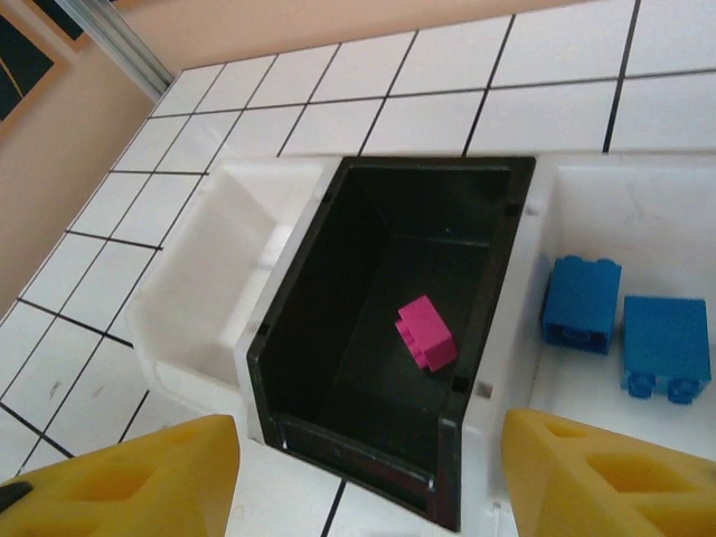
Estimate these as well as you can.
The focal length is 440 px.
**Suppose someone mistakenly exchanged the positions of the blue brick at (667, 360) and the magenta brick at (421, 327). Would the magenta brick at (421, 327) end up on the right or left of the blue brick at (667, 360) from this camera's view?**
right

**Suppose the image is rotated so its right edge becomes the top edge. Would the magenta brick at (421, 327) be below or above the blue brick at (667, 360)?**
below

